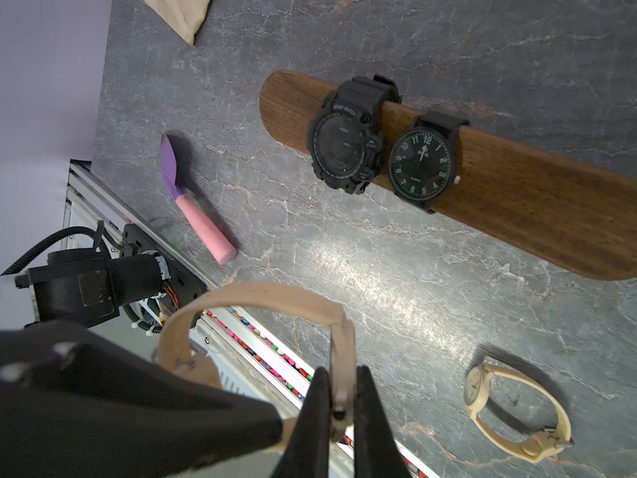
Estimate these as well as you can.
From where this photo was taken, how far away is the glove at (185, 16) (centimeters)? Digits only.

35.2

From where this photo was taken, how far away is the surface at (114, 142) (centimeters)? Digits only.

47.4

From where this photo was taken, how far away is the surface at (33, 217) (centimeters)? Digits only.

54.3

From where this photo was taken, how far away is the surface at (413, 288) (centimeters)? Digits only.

25.1

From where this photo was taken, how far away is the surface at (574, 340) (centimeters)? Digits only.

19.4

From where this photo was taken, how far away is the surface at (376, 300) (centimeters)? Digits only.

27.0

